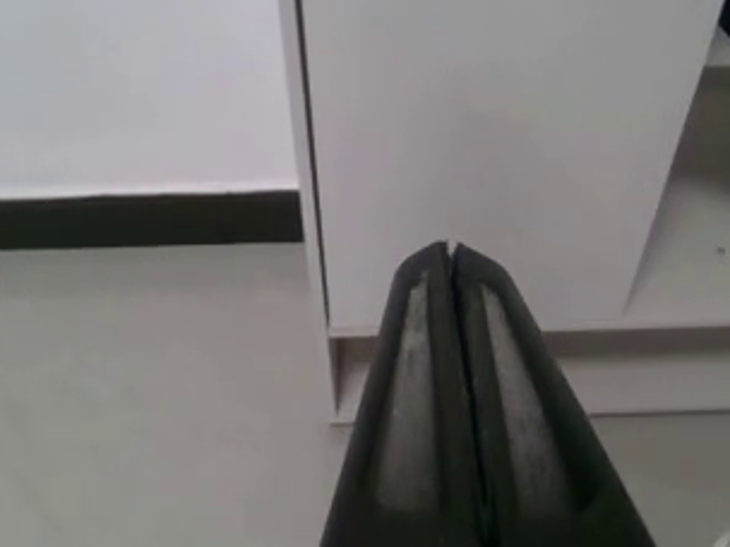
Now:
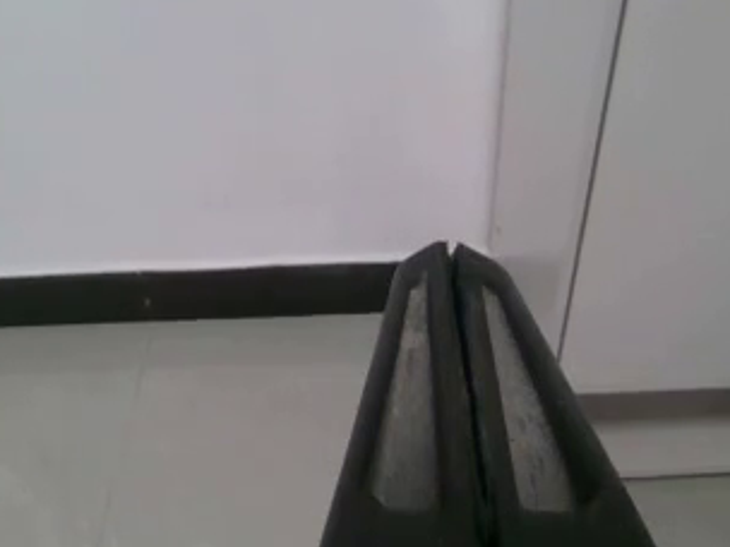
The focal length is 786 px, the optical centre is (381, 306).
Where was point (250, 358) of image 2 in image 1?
[76, 289]
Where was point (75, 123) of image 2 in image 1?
out of view
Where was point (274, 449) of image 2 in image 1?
[84, 382]
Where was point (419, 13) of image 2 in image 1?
out of view
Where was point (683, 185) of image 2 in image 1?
[408, 119]
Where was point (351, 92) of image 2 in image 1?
[147, 12]
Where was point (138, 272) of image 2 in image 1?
out of view
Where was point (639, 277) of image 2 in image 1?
[387, 215]
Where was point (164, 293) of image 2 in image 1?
out of view
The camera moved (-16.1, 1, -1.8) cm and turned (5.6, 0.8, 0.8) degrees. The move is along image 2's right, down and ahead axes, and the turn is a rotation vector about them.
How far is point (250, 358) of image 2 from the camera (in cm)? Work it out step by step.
In image 1: (76, 289)
Lens distortion: small
Corrected for the turn = (76, 289) rotated by (-5.6, -0.8, -0.8) degrees = (63, 370)
Disparity in x = 63 - 250 = -187 px
Pixels from centre = 63 - 381 = -318 px
Depth = (focal length × move right - pixels from centre × move ahead) / disparity = (786 × (-16.1) - (-318) × (-1.8)) / (-187) = (-12654.6 - 572.4) / (-187) = -13227 / (-187) = 70.7 cm
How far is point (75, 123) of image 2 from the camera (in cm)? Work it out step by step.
In image 1: out of view, so can't triangulate
Estimated depth ≈ 61.4 cm
